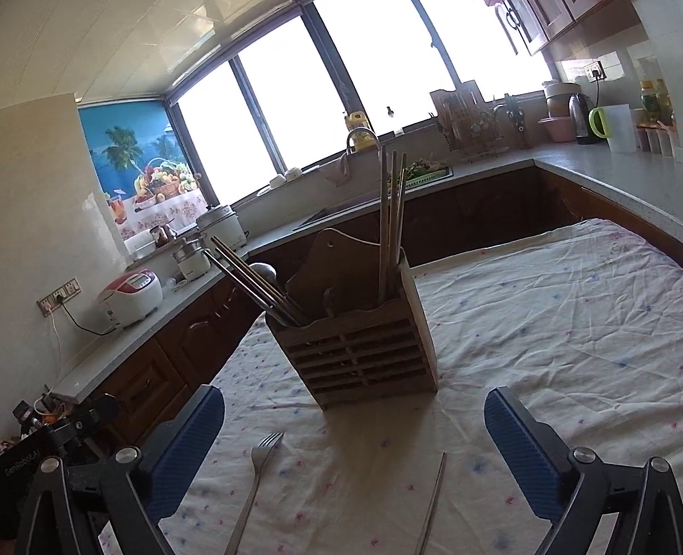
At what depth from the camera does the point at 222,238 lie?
6.107 feet

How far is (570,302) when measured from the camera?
326 mm

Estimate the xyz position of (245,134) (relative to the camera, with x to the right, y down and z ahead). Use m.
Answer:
(-0.716, -1.069, 2.127)

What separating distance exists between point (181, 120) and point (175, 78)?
0.383 meters

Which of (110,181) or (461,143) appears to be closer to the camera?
(461,143)

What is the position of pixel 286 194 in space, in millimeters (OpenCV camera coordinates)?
(-360, -545, 2029)

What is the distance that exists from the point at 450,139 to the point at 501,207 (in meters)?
0.505

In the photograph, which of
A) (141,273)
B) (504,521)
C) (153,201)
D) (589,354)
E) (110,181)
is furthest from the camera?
(153,201)

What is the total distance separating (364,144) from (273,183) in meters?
0.701

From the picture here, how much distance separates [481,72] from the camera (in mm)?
1491

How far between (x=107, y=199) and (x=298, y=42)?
5.244ft

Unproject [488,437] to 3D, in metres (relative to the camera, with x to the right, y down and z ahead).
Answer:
(0.126, 0.136, 0.227)

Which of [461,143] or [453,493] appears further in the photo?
[461,143]

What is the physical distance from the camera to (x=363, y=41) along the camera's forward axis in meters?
1.632

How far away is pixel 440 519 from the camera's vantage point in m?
0.177

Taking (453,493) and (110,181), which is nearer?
(453,493)

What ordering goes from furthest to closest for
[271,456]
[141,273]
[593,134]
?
[141,273]
[593,134]
[271,456]

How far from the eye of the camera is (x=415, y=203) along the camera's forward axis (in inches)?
49.96

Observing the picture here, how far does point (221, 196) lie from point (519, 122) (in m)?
2.171

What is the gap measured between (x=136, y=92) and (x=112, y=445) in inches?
94.15

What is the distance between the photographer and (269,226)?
2.158m

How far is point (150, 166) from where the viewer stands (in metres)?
1.877

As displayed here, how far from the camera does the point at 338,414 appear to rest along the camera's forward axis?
13.30 inches
